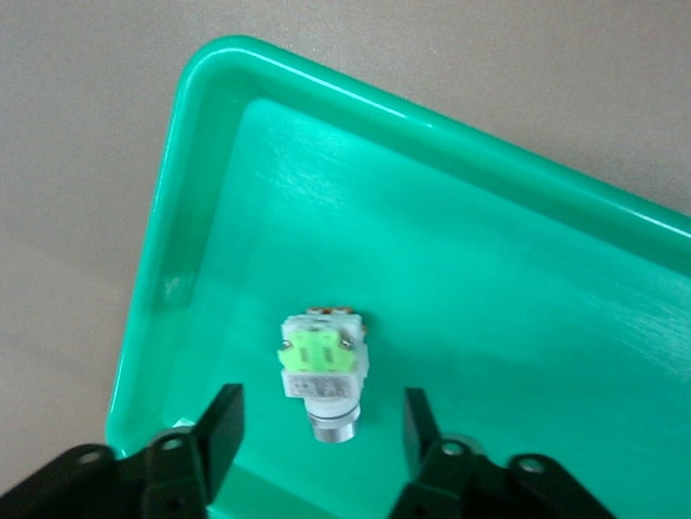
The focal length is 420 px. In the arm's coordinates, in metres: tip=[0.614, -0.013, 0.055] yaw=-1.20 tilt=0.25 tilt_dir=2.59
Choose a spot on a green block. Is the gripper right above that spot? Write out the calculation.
Green block: pixel (323, 367)
Where the gripper would land: (339, 383)
Error right in the picture ≈ -0.008 m
Error up in the picture ≈ 0.008 m
Picture right, in the arm's axes = (cos(yaw), sin(yaw)) = (cos(-1.20), sin(-1.20)) = (0.362, -0.932)
Picture up, in the arm's axes = (-sin(yaw), cos(yaw)) = (0.932, 0.362)
Move = error right · picture right + error up · picture up = -0.008 · (0.362, -0.932) + 0.008 · (0.932, 0.362) = (0.005, 0.010) m
Goal = tip + move = (0.614, -0.013) + (0.005, 0.010) = (0.619, -0.003) m
Length of the move = √(0.005² + 0.010²) = 0.011 m
Lined up (within 0.02 m)? 0.011 < 0.02, so yes
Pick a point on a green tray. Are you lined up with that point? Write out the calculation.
Green tray: pixel (205, 195)
Where the gripper would land: (339, 383)
Error right in the picture ≈ -0.070 m
Error up in the picture ≈ 0.085 m
Picture right, in the arm's axes = (cos(yaw), sin(yaw)) = (cos(-1.20), sin(-1.20)) = (0.362, -0.932)
Picture up, in the arm's axes = (-sin(yaw), cos(yaw)) = (0.932, 0.362)
Move = error right · picture right + error up · picture up = -0.070 · (0.362, -0.932) + 0.085 · (0.932, 0.362) = (0.054, 0.096) m
Goal = tip + move = (0.614, -0.013) + (0.054, 0.096) = (0.668, 0.083) m
Length of the move = √(0.054² + 0.096²) = 0.110 m
Lined up (within 0.02 m)? 0.110 ≥ 0.02, so no
